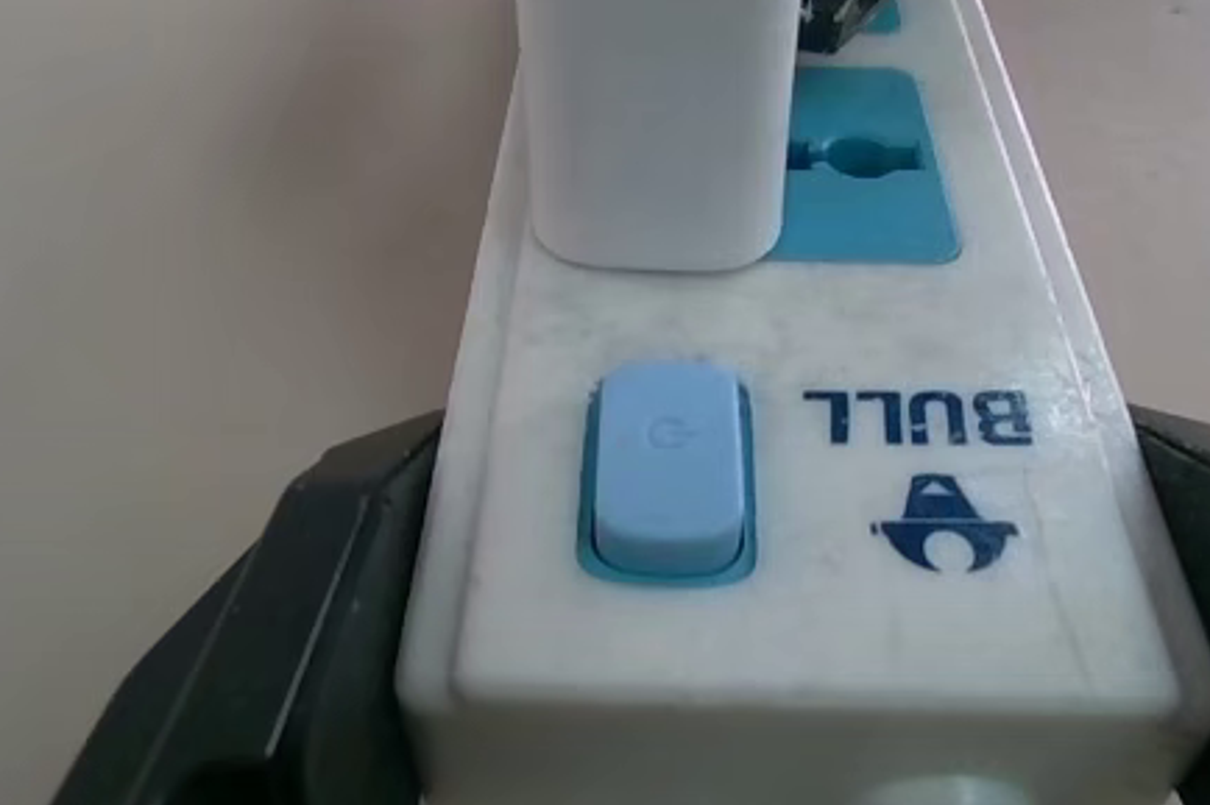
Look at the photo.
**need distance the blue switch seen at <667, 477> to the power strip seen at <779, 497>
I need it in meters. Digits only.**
0.009

